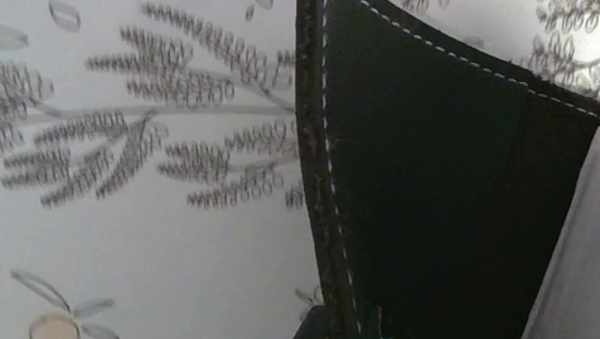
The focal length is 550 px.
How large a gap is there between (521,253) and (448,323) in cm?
2.0

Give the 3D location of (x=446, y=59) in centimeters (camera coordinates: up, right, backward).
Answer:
(2.1, 2.8, -10.2)

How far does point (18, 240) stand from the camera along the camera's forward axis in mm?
103

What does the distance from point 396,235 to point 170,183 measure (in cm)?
4.3

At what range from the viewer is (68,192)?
102mm

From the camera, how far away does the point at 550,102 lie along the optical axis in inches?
4.20

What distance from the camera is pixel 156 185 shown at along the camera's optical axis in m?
0.10

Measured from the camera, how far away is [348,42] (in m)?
0.10

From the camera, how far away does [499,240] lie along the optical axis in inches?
4.22

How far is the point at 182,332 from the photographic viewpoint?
109mm

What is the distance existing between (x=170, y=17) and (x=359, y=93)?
3.7 cm

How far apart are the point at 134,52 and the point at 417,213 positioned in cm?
6.0

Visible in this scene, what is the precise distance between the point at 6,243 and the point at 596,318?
0.11 meters

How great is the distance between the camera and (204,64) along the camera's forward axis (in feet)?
0.33

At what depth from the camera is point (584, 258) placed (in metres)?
0.10

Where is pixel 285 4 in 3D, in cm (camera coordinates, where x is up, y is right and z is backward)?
(3.1, -0.3, -10.0)

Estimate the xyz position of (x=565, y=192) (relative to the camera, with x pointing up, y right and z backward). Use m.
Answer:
(-0.005, 0.055, -0.108)

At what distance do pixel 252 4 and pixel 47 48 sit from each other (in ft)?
0.12
